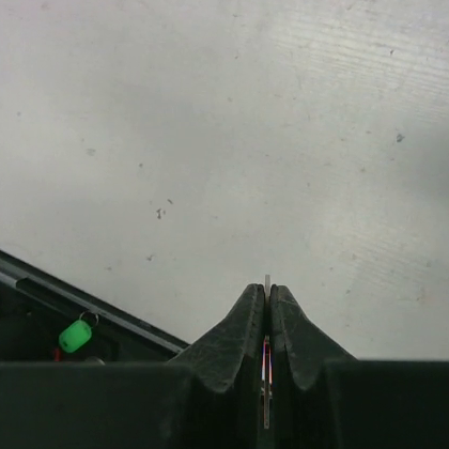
Query: lateral offset of the green tag seen at <78, 333> from the gripper fingers?
A. 19.2 cm right
B. 19.2 cm left
Result: B.
Query: What forward advance puts the fingertips level with the green tag seen at <78, 333>?
A. 18.3 cm
B. 11.6 cm
C. 7.4 cm
Result: B.
